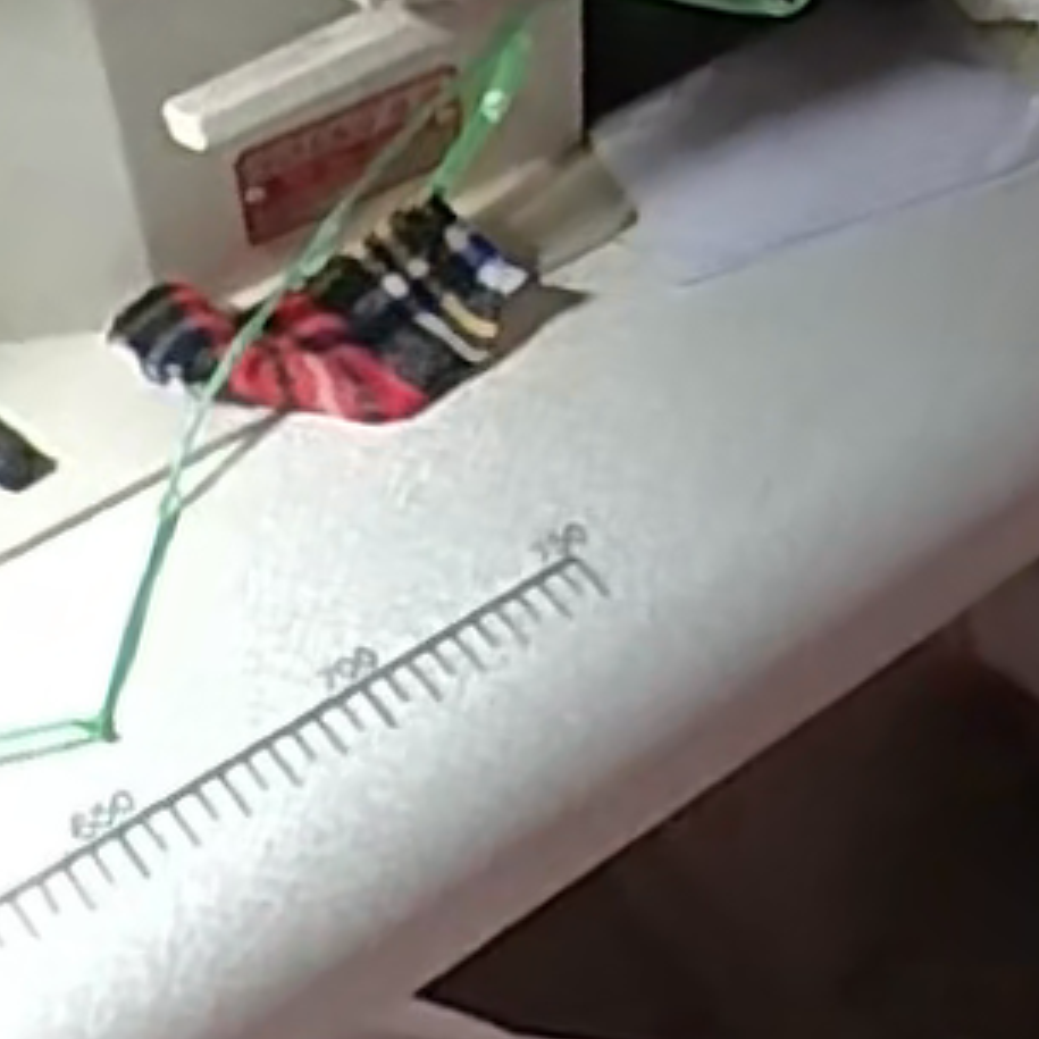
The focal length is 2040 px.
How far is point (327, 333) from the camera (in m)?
0.42
